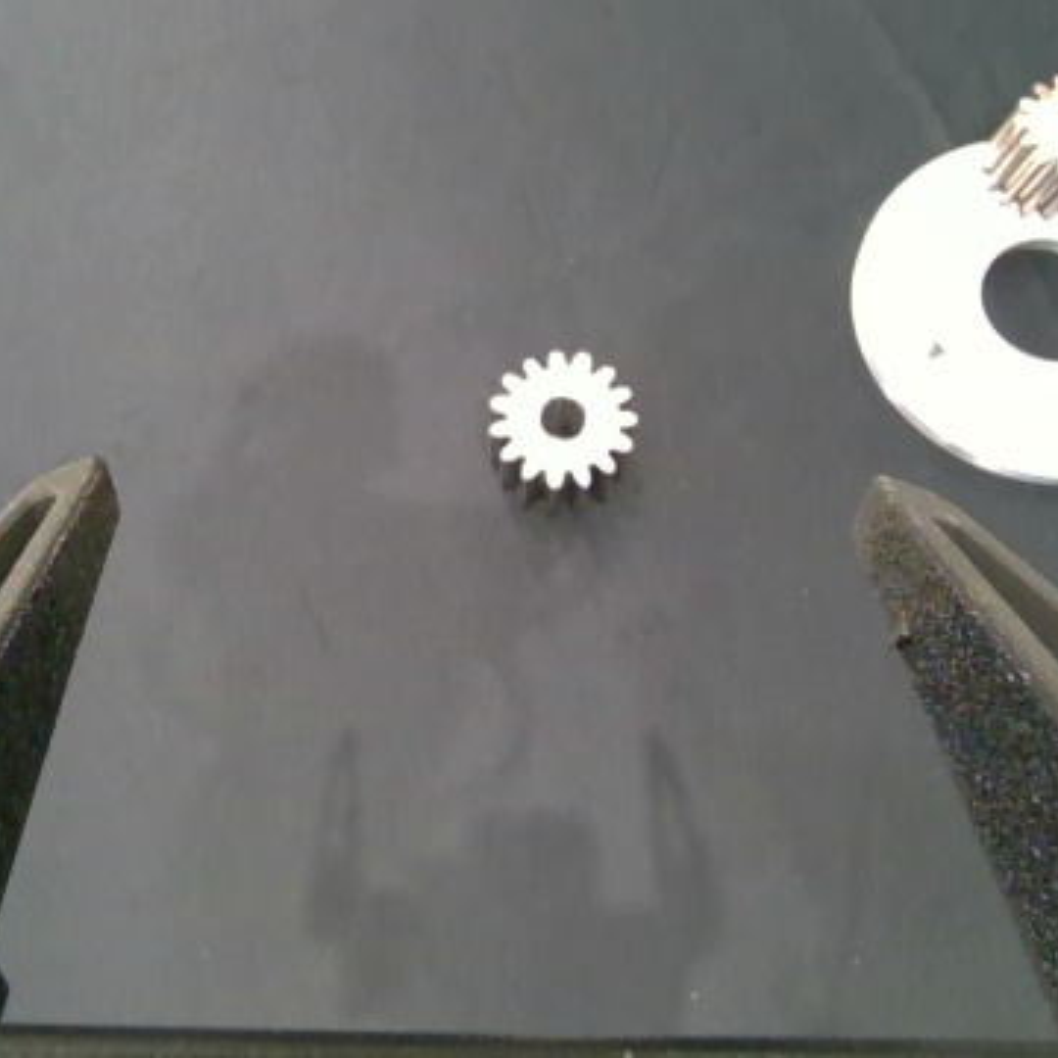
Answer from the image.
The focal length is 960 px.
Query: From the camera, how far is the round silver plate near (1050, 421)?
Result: It's 343mm away.
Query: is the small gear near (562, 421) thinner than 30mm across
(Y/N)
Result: N
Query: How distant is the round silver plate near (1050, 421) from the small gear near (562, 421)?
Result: Around 177mm.
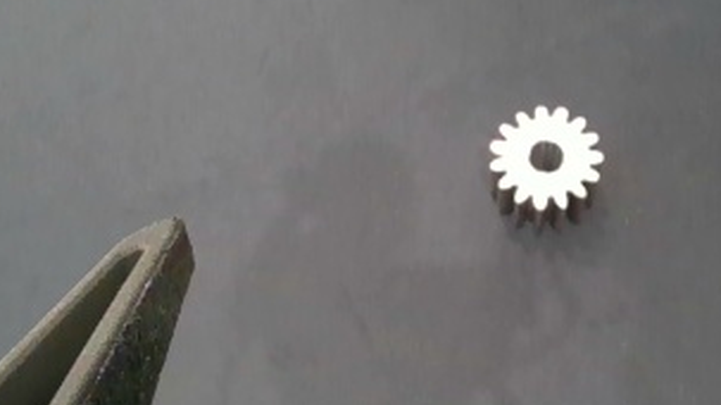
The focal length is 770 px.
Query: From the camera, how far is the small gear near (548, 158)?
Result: It's 367mm away.
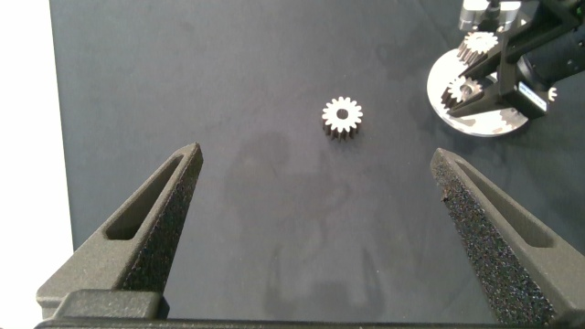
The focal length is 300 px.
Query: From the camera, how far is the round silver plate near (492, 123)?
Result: It's 386mm away.
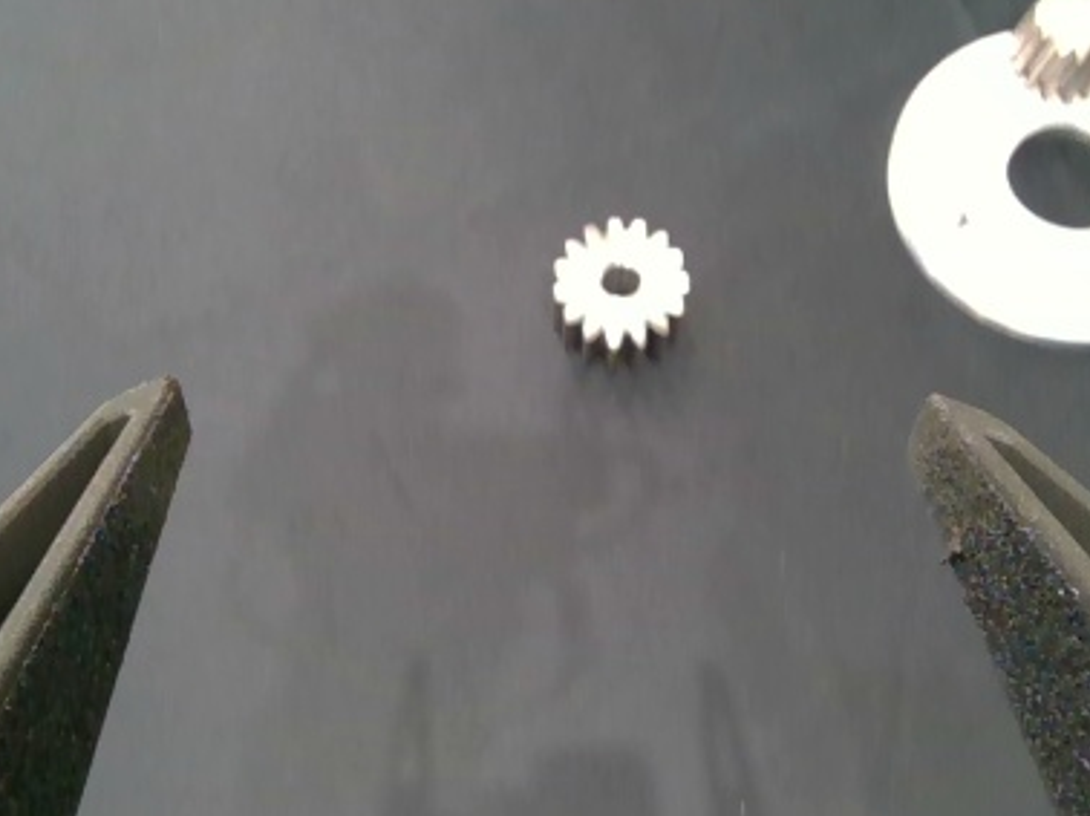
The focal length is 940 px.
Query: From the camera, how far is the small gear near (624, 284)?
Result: It's 367mm away.
